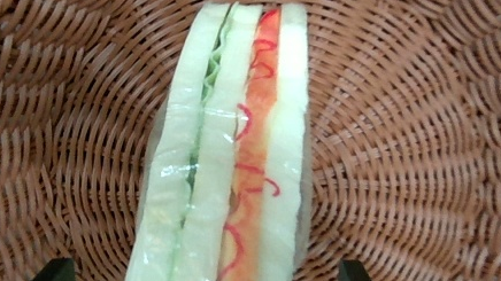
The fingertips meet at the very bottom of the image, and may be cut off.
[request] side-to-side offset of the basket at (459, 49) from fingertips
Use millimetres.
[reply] right: 115 millimetres
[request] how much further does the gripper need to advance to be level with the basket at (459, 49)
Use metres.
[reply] about 0.061 metres
